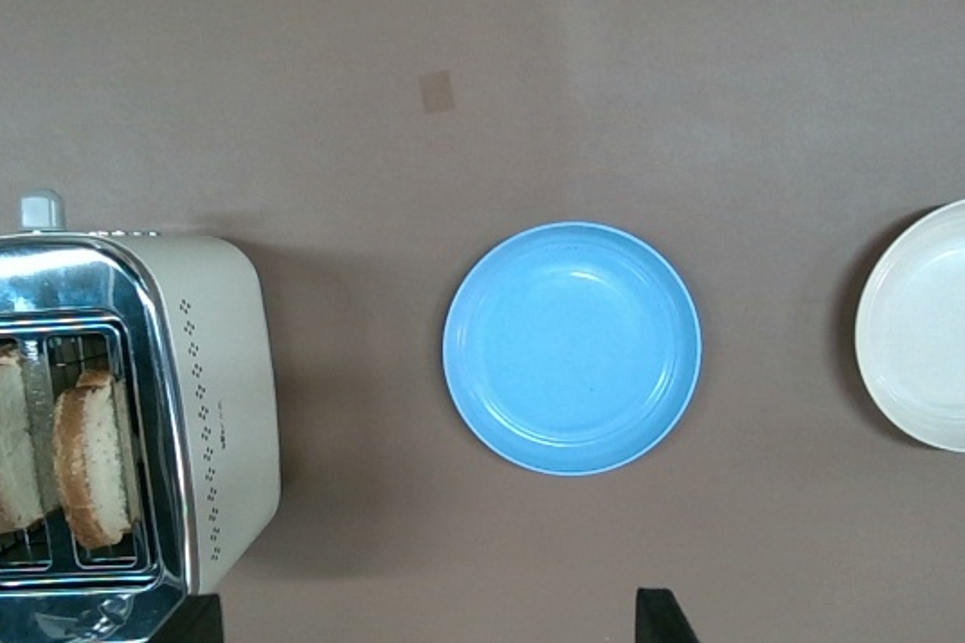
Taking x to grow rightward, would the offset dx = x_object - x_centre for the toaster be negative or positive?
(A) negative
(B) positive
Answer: A
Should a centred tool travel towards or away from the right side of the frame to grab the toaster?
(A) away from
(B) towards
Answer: A
